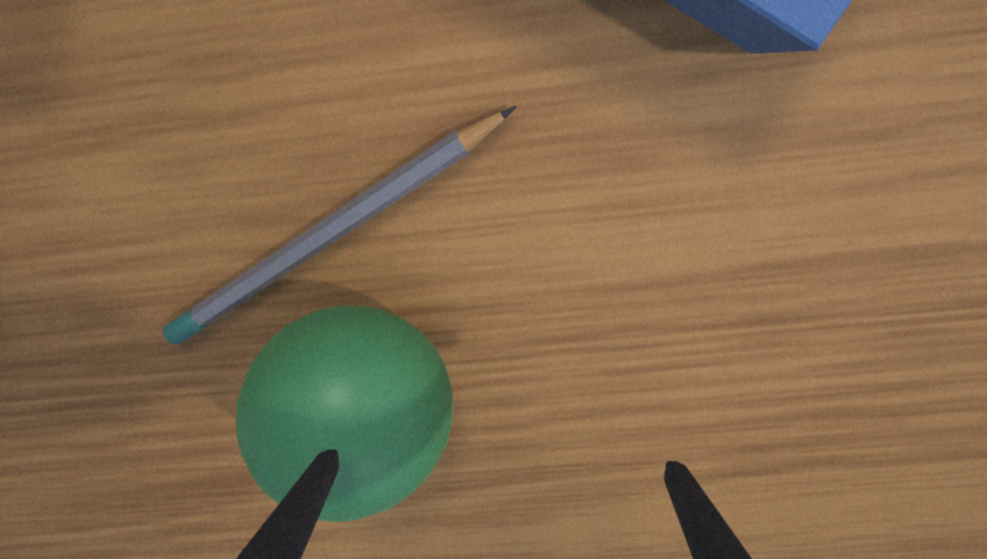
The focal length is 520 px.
In gripper coordinates, the offset from the fingertips to the ball near x=347, y=407 is 0.03 m left, 0.00 m up and 0.01 m forward.
In the plane normal to the approach direction, the tool must move to align with the pencil near x=333, y=227 by 0.05 m left and 0.03 m up.
The approach depth from the fingertips to the pencil near x=333, y=227 is about 0.06 m.
Before approaching point x=377, y=92, the arm must first move 0.03 m left and 0.07 m up.
The left/right displacement of point x=8, y=85 relative to the tool tip is 0.13 m left.
To line the gripper up with point x=224, y=214, it should move 0.08 m left and 0.04 m up.
The approach-axis offset between the TCP and point x=224, y=214 is 0.06 m.
